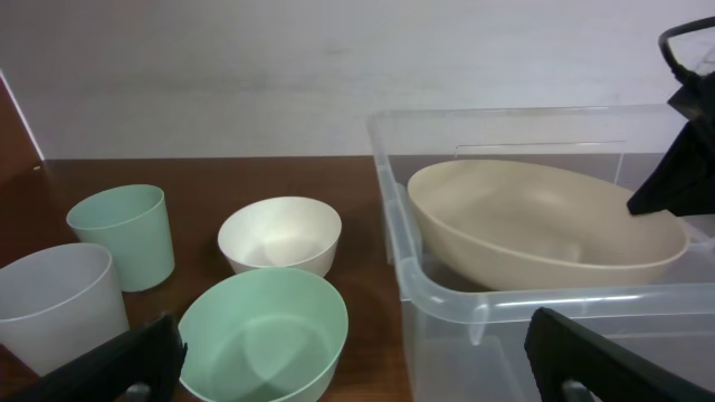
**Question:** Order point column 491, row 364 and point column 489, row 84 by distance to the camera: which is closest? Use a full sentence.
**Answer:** In the comparison between point column 491, row 364 and point column 489, row 84, the closer to the camera is point column 491, row 364.

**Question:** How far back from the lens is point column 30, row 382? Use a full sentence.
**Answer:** Point column 30, row 382 is at a depth of 10.5 inches.

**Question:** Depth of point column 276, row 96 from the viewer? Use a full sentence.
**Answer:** Measured from the camera, point column 276, row 96 is 23.1 inches away.

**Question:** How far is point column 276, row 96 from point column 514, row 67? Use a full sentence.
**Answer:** A straight line from point column 276, row 96 to point column 514, row 67 would be 14.9 inches long.

